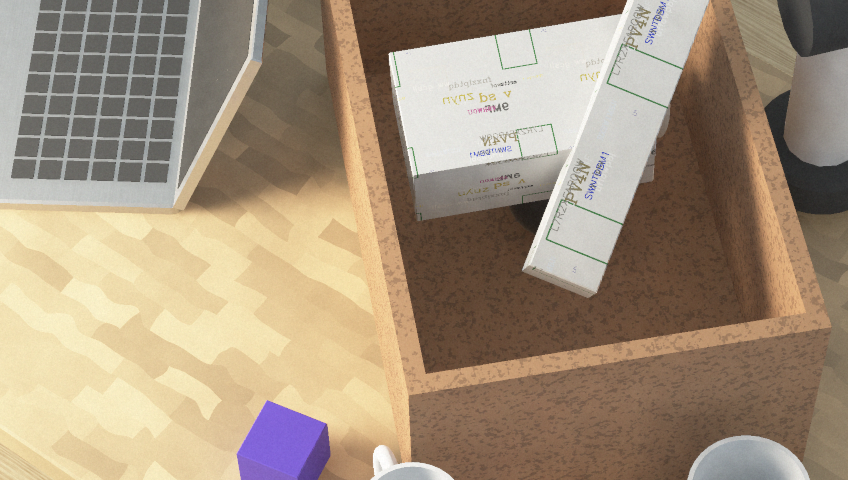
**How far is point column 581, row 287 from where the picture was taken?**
About 1.60 m

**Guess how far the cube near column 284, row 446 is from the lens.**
About 1.65 m

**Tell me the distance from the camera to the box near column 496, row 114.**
About 1.63 m

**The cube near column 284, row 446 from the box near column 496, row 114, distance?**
About 0.25 m

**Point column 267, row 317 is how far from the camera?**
About 1.75 m

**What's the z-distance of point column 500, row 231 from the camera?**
About 1.78 m

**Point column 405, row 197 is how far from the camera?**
About 1.80 m

